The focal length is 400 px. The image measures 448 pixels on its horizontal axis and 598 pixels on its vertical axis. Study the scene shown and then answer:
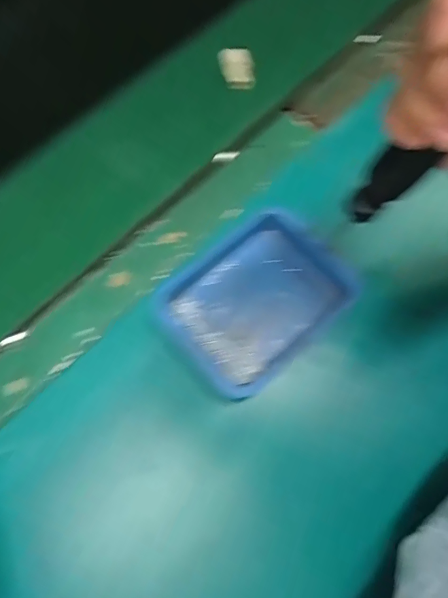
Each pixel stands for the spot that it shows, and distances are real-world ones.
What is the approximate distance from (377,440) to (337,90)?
37.6 centimetres

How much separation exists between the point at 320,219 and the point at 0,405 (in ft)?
1.07

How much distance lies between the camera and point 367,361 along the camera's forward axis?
366 millimetres

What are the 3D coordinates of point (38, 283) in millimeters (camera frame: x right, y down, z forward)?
(-218, -18, 456)

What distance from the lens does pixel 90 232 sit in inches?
18.08

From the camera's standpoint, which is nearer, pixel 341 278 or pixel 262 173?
pixel 341 278

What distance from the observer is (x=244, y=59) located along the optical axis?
45.9 centimetres

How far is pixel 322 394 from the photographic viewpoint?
371 mm

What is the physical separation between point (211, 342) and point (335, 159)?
0.23 metres

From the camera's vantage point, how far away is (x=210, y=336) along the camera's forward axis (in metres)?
0.35

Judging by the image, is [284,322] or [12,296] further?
[12,296]

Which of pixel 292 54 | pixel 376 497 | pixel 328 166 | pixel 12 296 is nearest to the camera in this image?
pixel 376 497

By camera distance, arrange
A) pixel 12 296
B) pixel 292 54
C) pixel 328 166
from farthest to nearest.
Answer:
pixel 292 54
pixel 12 296
pixel 328 166

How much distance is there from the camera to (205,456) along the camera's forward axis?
1.188 feet

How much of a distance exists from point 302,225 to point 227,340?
0.13 m

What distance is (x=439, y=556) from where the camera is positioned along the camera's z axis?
0.23m

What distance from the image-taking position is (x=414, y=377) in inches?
14.26

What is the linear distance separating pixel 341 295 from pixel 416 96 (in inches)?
7.41

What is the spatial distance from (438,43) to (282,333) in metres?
0.23

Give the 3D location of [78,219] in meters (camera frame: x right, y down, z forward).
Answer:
(-0.168, -0.090, 0.451)

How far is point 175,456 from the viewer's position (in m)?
0.36

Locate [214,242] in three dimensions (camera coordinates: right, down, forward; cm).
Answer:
(-1.0, -5.4, 38.6)
